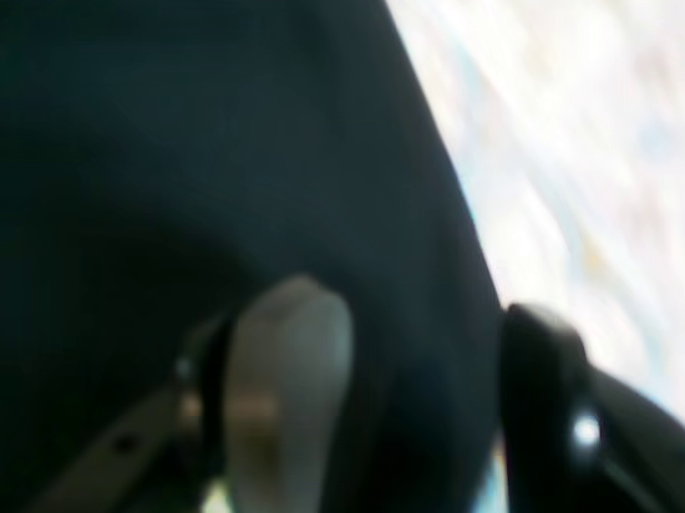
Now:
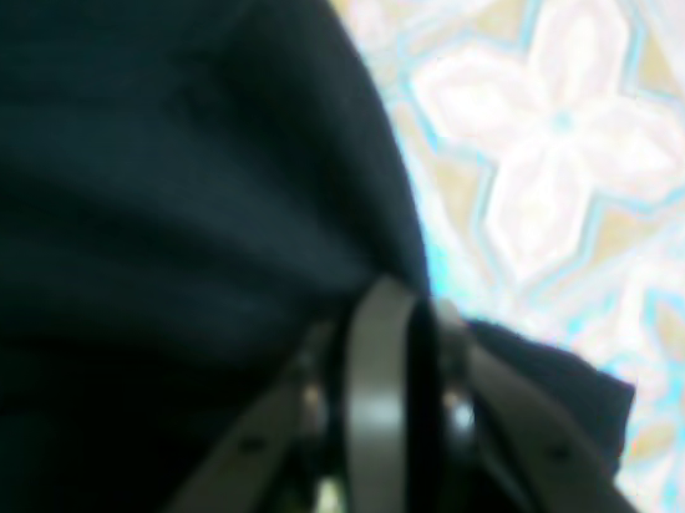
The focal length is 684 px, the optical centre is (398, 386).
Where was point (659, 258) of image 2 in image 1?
hidden
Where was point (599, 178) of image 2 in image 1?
hidden
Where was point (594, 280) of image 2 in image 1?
hidden
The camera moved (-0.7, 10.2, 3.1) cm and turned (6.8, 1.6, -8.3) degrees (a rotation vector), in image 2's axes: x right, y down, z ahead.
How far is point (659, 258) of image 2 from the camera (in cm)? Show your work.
Same point in image 1: hidden, so can't triangulate
Depth by eye ≈ 19.3 cm
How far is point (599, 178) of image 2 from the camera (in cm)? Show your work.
Same point in image 1: hidden, so can't triangulate
Depth by eye ≈ 19.2 cm
